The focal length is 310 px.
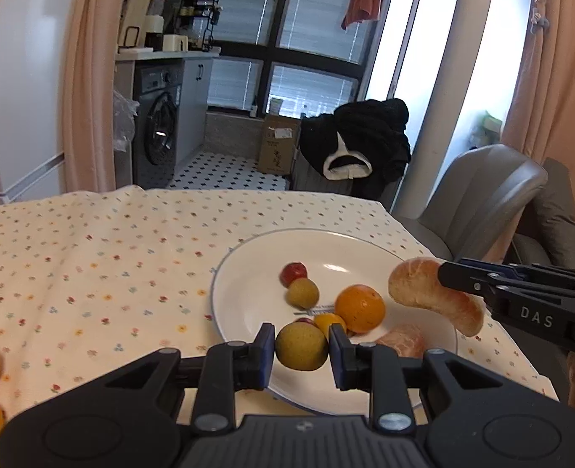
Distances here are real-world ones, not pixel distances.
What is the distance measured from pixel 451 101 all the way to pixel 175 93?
1561 mm

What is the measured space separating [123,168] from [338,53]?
1.95m

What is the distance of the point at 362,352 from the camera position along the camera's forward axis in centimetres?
10.2

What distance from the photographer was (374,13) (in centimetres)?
152.7

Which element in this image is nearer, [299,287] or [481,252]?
[299,287]

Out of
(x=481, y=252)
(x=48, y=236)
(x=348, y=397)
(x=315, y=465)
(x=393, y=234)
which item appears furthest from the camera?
(x=481, y=252)

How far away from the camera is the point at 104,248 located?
29.5 cm

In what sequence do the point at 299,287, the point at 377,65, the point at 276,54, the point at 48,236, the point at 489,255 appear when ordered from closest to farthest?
the point at 299,287 < the point at 48,236 < the point at 489,255 < the point at 377,65 < the point at 276,54

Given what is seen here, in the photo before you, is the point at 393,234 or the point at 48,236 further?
the point at 393,234

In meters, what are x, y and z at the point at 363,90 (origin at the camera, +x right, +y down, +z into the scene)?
(0.608, -1.193, 2.352)

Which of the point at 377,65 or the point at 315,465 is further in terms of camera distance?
the point at 377,65

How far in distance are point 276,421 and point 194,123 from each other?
8.336 feet

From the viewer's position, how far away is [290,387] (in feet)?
0.64

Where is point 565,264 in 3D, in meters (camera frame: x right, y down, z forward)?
(1.129, 0.100, 0.898)

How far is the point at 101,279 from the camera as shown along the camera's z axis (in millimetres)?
258

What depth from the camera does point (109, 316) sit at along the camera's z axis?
225 millimetres

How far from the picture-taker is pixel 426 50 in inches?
50.19

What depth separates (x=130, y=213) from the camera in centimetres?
36.4

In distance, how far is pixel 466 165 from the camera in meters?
1.04

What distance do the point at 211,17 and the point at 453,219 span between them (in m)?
2.39

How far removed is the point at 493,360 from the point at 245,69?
2.75m

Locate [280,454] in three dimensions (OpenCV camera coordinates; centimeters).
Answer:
(-0.2, 4.1, 4.8)

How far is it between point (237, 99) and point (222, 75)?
26.7 cm
